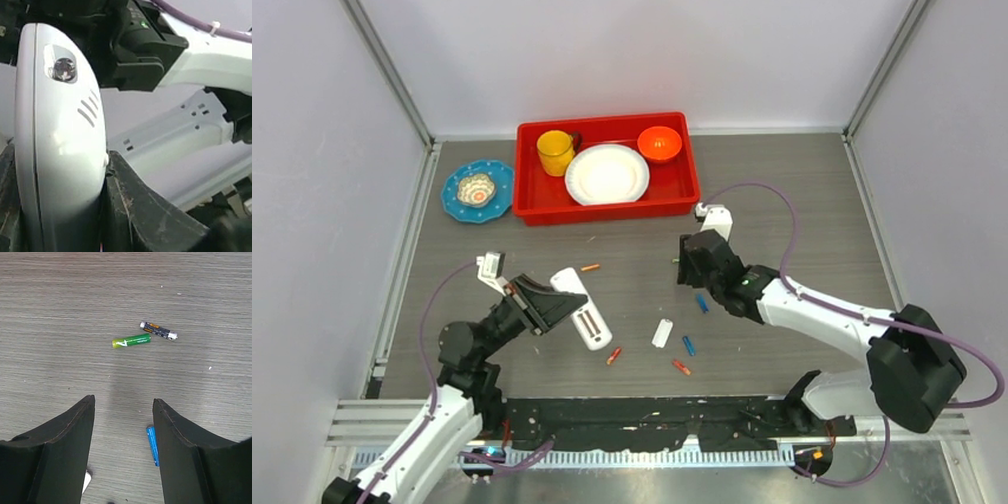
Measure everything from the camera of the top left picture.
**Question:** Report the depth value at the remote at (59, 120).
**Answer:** 9.0 centimeters.

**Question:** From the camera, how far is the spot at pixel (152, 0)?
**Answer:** 42.1 centimeters.

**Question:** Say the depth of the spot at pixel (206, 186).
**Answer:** 93.9 centimeters.

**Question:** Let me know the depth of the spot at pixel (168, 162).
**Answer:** 57.6 centimeters.

